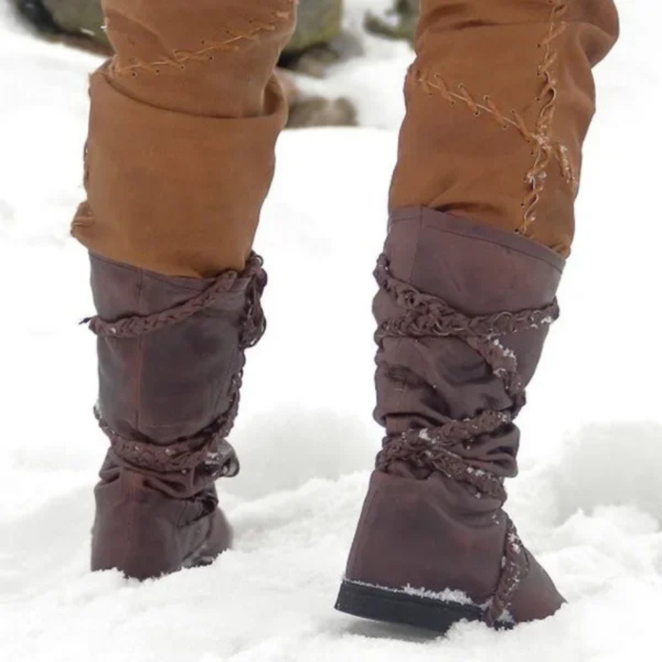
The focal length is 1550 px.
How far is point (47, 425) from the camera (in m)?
1.86
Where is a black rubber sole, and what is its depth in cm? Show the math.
Pixel: (403, 608)
Opposite edges: (338, 597), (481, 619)
Size in pixels = sqrt((481 - 338)^2 + (619 - 597)^2) = 145 px
Real size: about 12.3 cm
Depth = focal length * real size / size in pixels = 1550 * 12.3 / 145 = 131.5 cm
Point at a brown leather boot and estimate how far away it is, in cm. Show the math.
Pixel: (453, 426)
Opposite edges: (436, 628), (466, 221)
Size in pixels = sqrt((466 - 436)^2 + (628 - 221)^2) = 408 px
Real size: about 34.7 cm
Depth = focal length * real size / size in pixels = 1550 * 34.7 / 408 = 131.8 cm
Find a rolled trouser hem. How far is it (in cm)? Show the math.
Pixel: (175, 183)
Opposite edges: (87, 190), (272, 173)
Size in pixels = sqrt((272 - 87)^2 + (190 - 173)^2) = 186 px
Real size: about 16.3 cm
Depth = focal length * real size / size in pixels = 1550 * 16.3 / 186 = 135.8 cm
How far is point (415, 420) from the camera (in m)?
1.32
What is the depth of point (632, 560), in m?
1.53
